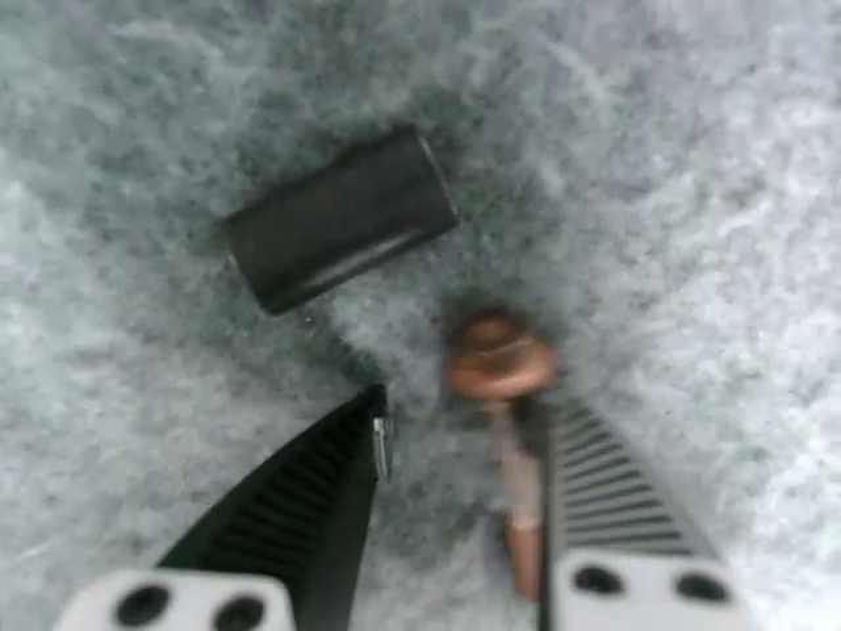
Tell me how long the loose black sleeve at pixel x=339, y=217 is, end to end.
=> It measures roughly 0.033 m.
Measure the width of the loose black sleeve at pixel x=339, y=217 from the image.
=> It measures about 0.017 m.
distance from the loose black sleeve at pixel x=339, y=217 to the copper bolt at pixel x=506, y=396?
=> Straight line: 0.045 m.
